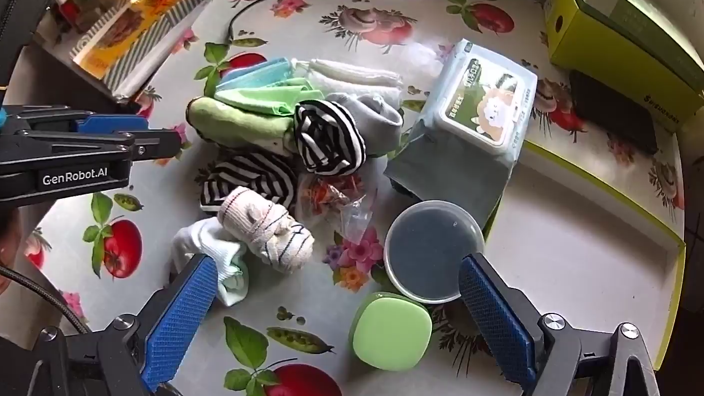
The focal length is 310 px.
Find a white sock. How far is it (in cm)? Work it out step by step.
Location: (281, 241)
Opposite edges: (228, 195), (305, 262)
Size in the image = √((305 − 228)² + (262 − 195)²) = 102 px
Actual size ≈ 8.0 cm
Distance = focal length × actual size / size in the image = 310 × 8.0 / 102 = 24.3 cm
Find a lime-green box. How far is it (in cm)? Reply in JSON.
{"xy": [581, 42], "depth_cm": 27.0}
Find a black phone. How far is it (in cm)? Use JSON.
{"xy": [590, 108], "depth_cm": 27.9}
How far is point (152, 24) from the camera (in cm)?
39.0
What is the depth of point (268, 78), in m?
0.319
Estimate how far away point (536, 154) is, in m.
0.247
